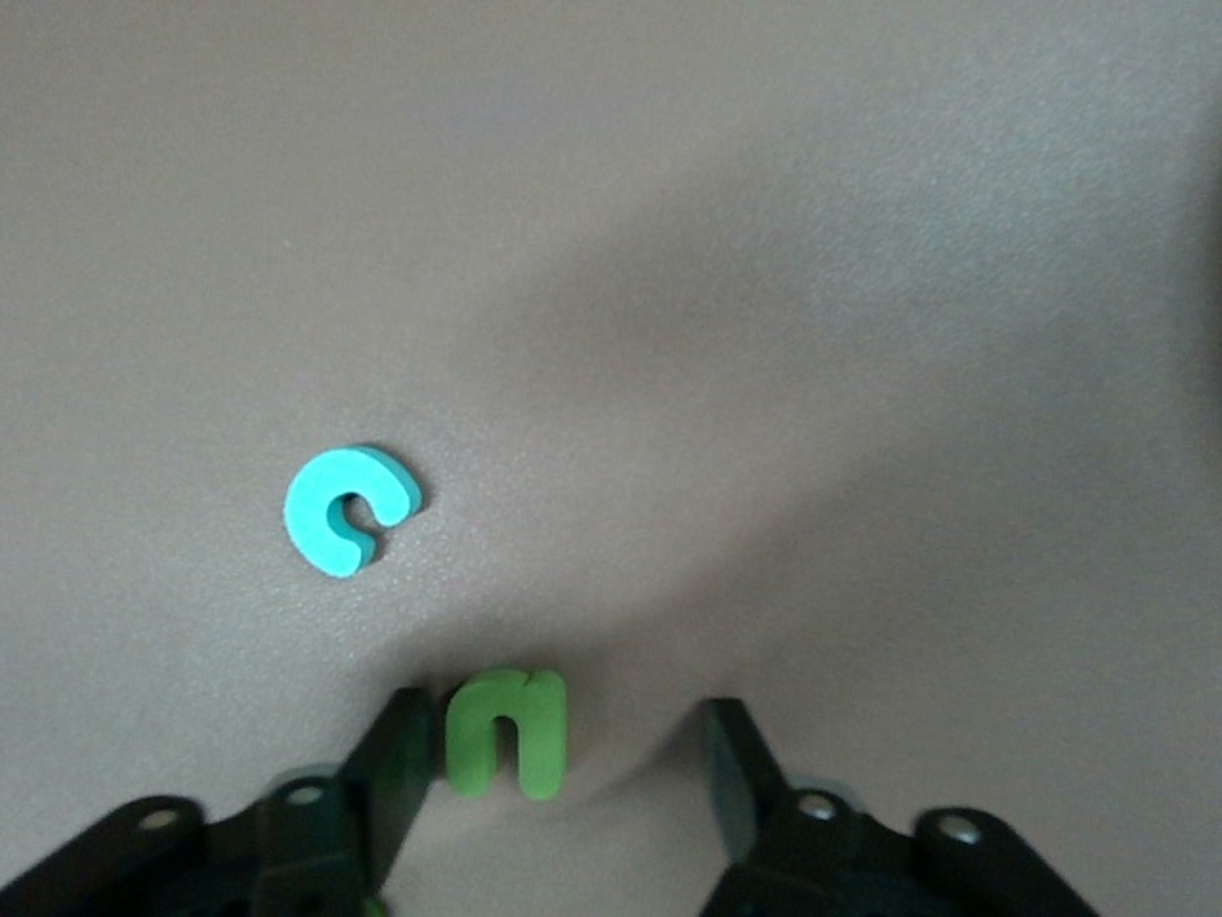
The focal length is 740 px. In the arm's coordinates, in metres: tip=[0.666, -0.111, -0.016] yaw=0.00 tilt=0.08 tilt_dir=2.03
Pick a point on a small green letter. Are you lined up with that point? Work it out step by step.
Small green letter: at (527, 698)
Spot straight below the gripper: (570, 746)
Offset right in the picture ≈ -0.006 m
Offset up in the picture ≈ 0.018 m
Picture right, in the arm's axes = (cos(yaw), sin(yaw)) = (cos(0.00), sin(0.00)) = (1.000, 0.000)
Picture up, in the arm's axes = (-sin(yaw), cos(yaw)) = (0.000, 1.000)
Move = offset right × picture right + offset up × picture up = -0.006 × (1.000, 0.000) + 0.018 × (0.000, 1.000) = (-0.006, 0.018) m
New position = tip + move = (0.666, -0.111) + (-0.006, 0.018) = (0.660, -0.093) m
Length of the move = √((-0.006)² + 0.018²) = 0.019 m
Lined up (within 0.02 m)? 0.019 < 0.02, so yes
